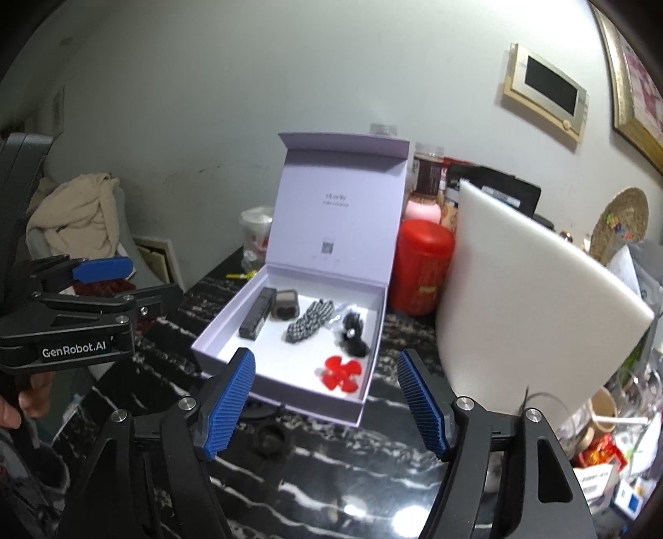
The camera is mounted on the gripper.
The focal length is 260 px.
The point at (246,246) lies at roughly 0.49m from the camera.
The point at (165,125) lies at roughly 0.61m from the camera.
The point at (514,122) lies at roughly 0.36m from the camera.
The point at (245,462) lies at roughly 0.22m from the camera.
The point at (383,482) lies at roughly 0.21m from the camera.
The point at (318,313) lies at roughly 0.40m from the camera.
